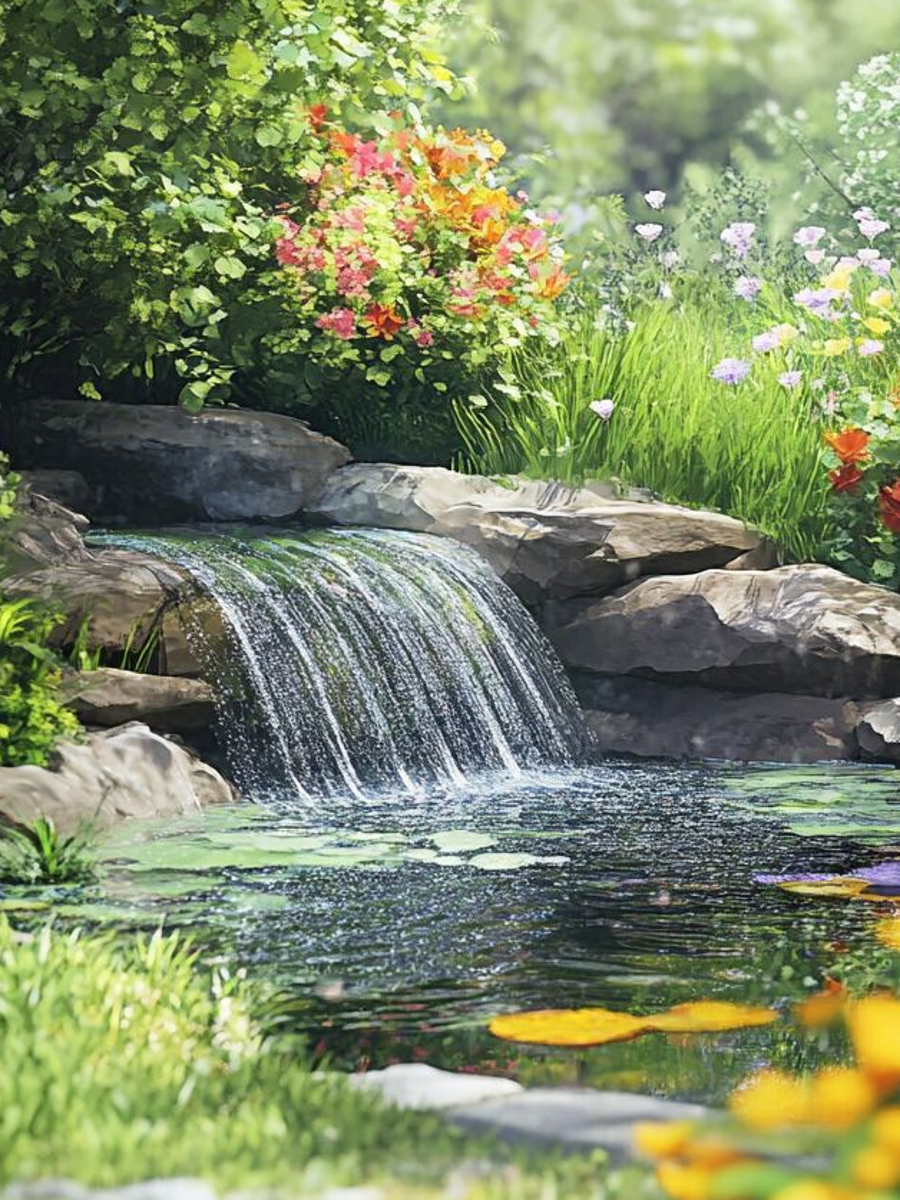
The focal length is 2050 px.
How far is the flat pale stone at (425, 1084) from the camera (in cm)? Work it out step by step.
Endpoints: (350, 1074), (516, 1094)
Real span ≈ 28.2 cm
Span in pixels = √((516 - 350)² + (1094 - 1074)²) = 167 px
Depth = focal length · real span / span in pixels = 2050 · 28.2 / 167 = 346.2 cm
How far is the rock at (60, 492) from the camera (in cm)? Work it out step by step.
Endpoints: (17, 472), (91, 503)
Real span ≈ 36.2 cm
Span in pixels = √((91 - 17)² + (503 - 472)²) = 80 px
Depth = focal length · real span / span in pixels = 2050 · 36.2 / 80 = 927.6 cm
